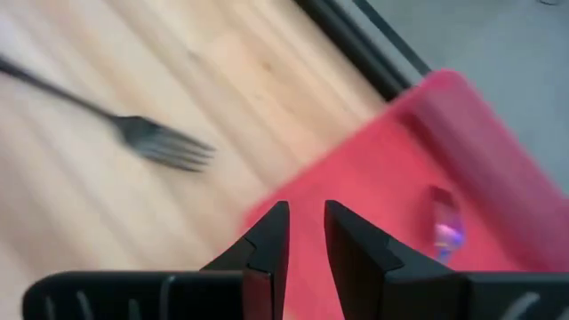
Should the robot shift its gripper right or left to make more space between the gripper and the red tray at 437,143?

left

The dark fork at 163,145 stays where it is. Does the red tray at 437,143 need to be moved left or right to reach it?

left

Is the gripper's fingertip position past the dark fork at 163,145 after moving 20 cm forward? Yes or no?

yes

